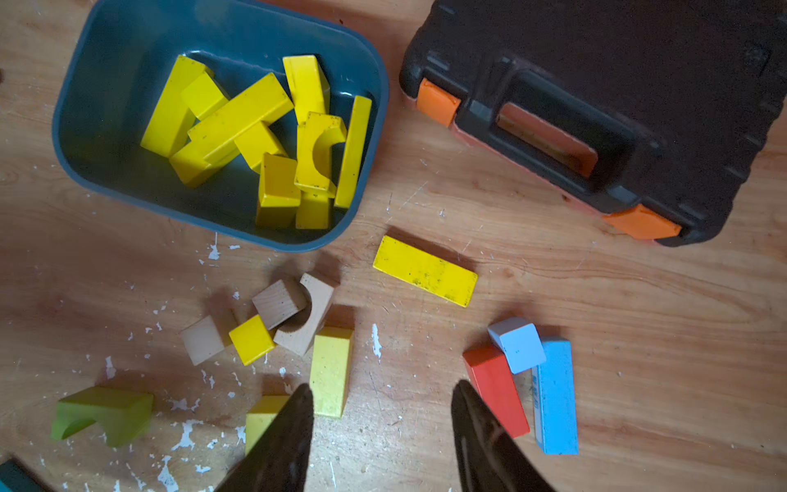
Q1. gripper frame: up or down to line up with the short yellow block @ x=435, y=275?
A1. In the gripper's own frame, the vertical direction toward the short yellow block @ x=435, y=275 is down.

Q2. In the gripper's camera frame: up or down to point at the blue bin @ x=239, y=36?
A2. Seen from the hand camera, aiming at the blue bin calls for a shift up.

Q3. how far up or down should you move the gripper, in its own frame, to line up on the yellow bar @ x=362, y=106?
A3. The TCP, moving up or down in the end effector's frame to center on the yellow bar @ x=362, y=106, needs to go 7.8 cm up.

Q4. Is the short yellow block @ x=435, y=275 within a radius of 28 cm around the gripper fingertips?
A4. Yes.

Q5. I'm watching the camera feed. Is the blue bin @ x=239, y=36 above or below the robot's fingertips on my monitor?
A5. The blue bin @ x=239, y=36 appears above the robot's fingertips in the shot.

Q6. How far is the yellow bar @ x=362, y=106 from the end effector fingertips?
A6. The straight-line distance between the gripper tips and the yellow bar @ x=362, y=106 is 21.4 cm.

